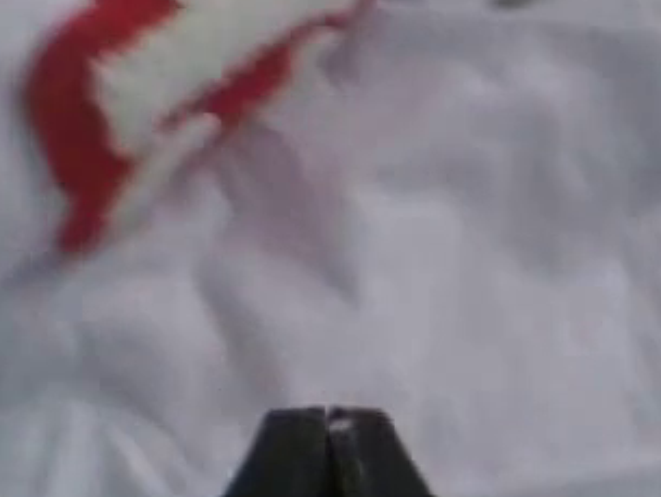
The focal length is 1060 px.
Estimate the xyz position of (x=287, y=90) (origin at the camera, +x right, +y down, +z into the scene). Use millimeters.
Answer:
(-11, -40, 267)

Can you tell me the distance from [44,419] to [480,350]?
0.337 ft

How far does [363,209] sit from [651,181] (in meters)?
0.077

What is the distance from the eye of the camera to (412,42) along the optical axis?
27.8 centimetres

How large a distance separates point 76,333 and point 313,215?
62 millimetres

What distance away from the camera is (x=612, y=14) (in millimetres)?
286

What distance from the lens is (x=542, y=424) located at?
25.5 cm

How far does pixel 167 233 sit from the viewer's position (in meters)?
0.257

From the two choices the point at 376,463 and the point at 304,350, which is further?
the point at 304,350

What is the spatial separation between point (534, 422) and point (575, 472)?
0.56 inches

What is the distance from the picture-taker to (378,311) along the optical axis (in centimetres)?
25.7

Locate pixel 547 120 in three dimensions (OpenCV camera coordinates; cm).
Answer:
(5.6, -3.3, 27.6)

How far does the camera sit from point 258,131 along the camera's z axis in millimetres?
266

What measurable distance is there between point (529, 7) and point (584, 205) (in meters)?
0.056

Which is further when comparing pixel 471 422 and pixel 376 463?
pixel 471 422

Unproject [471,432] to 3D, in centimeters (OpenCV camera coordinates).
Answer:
(3.3, 4.3, 25.2)

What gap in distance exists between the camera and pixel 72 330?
0.244 metres

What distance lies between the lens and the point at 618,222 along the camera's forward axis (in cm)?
27.6

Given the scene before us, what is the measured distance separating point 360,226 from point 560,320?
2.16 inches

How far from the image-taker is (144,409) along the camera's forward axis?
0.797 feet

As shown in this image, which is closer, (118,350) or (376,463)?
(376,463)
